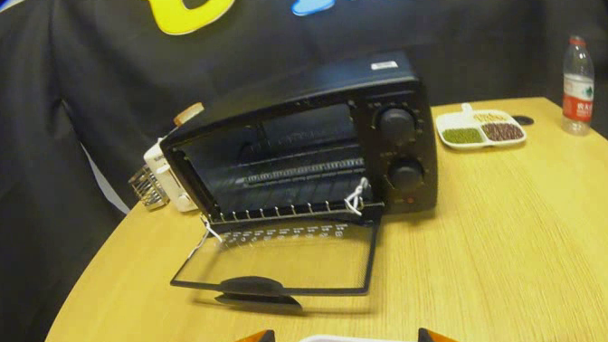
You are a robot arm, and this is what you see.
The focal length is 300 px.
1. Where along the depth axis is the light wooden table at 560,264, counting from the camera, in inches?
~8.0 in.
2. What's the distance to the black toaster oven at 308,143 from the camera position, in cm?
~52.6 cm.
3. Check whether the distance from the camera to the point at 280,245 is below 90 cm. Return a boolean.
True
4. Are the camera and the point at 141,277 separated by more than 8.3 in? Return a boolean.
True
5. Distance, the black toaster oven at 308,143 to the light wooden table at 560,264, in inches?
~17.2 in.
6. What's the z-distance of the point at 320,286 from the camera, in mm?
~299 mm.
